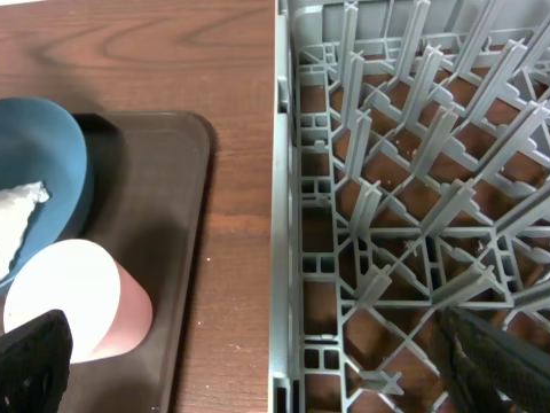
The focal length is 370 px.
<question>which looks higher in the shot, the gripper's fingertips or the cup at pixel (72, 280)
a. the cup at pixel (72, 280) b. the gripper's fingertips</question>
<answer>a.</answer>
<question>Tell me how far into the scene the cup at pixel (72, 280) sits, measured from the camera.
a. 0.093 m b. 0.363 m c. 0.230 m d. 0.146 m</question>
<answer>c.</answer>
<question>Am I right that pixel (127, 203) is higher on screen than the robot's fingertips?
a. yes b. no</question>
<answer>a.</answer>
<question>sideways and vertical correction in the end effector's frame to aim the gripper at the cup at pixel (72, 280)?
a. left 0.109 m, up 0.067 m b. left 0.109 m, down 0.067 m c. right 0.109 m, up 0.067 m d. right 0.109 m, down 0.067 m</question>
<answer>b.</answer>
